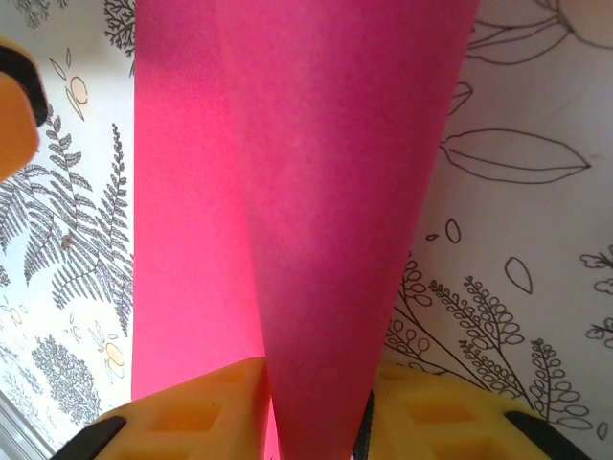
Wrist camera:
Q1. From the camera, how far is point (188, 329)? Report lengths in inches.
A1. 4.6 in

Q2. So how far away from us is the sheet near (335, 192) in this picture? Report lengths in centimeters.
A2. 5.5 cm

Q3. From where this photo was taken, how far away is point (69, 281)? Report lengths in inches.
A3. 5.8 in

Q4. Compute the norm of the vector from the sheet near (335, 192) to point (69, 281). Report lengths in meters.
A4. 0.137 m

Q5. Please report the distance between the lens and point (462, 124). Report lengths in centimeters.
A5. 6.1 cm

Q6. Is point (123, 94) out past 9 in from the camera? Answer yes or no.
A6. no

